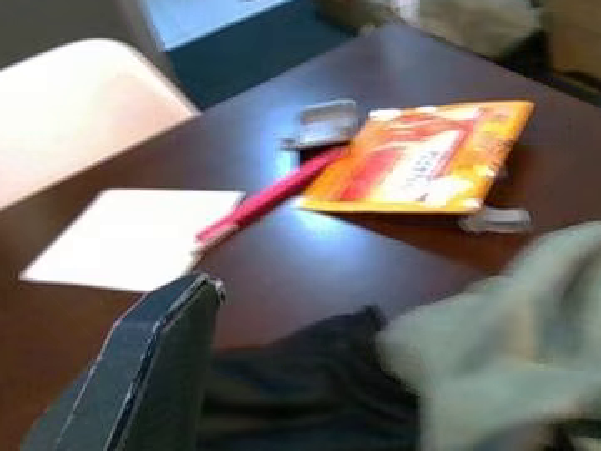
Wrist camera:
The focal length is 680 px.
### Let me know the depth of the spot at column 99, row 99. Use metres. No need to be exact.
0.77 m

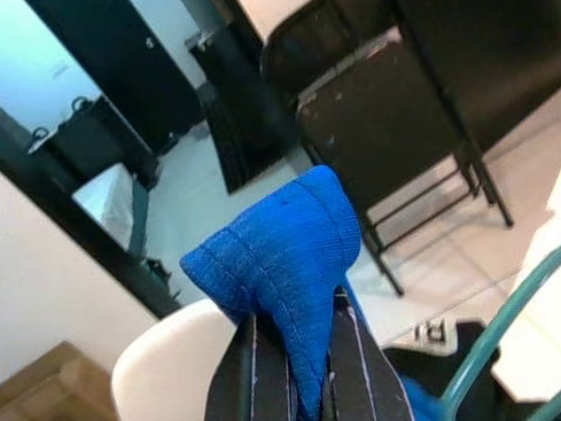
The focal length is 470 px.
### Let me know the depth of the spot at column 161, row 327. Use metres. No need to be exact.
0.72 m

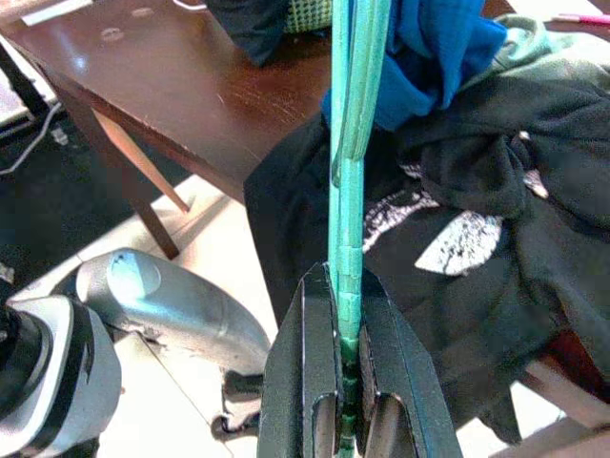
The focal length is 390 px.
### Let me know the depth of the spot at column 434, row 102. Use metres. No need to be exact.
0.28 m

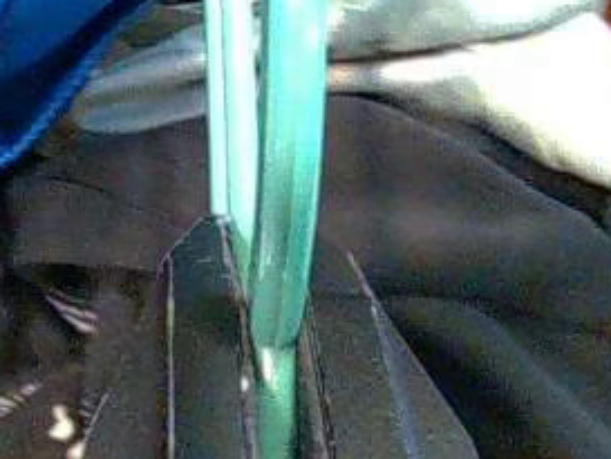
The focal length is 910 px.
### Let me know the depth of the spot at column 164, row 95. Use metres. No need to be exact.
0.25 m

